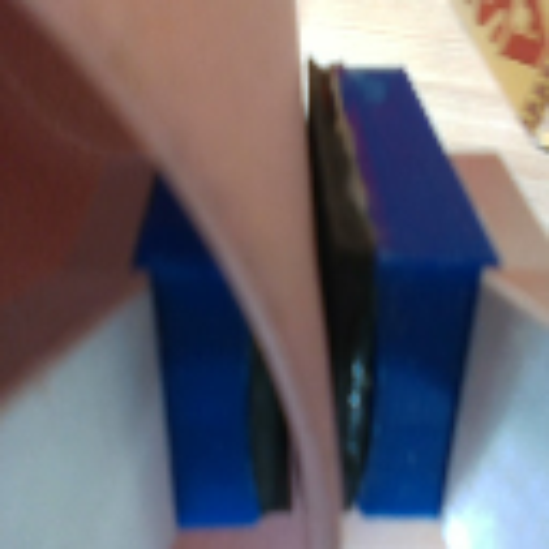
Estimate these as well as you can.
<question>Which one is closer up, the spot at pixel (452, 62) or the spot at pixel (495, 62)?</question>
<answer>the spot at pixel (495, 62)</answer>
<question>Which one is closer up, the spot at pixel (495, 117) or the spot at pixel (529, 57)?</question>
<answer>the spot at pixel (529, 57)</answer>
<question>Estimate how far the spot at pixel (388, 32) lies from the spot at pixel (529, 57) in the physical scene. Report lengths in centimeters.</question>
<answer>11.4 centimetres</answer>
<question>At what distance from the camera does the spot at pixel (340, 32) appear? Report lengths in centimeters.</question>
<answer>29.5 centimetres</answer>
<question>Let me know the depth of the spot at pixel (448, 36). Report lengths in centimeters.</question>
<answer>29.6 centimetres</answer>
